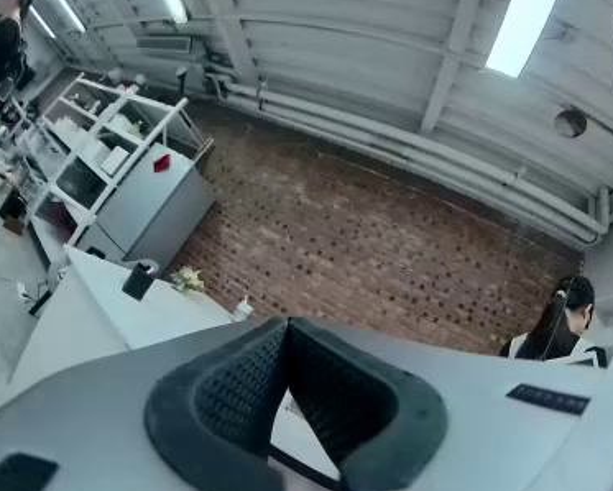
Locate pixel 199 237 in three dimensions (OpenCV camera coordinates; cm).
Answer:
(-98.2, -5.4, 217.2)

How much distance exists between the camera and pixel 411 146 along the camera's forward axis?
6.273 ft

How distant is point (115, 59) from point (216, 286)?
16.124 ft

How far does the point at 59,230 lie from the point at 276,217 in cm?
250.5

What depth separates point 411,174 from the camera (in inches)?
85.28

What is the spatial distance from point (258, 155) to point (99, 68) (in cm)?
489.7

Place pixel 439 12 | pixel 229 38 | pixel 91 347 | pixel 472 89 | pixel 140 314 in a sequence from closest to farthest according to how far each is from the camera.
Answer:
pixel 91 347
pixel 140 314
pixel 439 12
pixel 472 89
pixel 229 38

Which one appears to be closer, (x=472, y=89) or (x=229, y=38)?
(x=472, y=89)

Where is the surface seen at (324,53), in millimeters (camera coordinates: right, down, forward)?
(192, -1667, 1765)

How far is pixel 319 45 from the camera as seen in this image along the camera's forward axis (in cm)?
170.3

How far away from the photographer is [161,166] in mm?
1678

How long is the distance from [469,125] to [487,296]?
1417 millimetres

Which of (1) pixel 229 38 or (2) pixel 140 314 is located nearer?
(2) pixel 140 314

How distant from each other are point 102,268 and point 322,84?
239.1 centimetres

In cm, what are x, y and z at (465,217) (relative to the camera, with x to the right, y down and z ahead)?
(140.5, -19.9, 200.7)

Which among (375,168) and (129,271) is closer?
(129,271)

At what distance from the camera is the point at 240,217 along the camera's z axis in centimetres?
219.3

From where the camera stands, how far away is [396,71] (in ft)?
5.349

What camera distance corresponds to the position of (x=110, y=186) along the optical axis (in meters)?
1.634

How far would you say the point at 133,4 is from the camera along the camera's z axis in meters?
1.799

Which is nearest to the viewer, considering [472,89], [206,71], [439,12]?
[439,12]

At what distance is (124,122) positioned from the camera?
192.2 centimetres

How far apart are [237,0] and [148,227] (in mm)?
2157
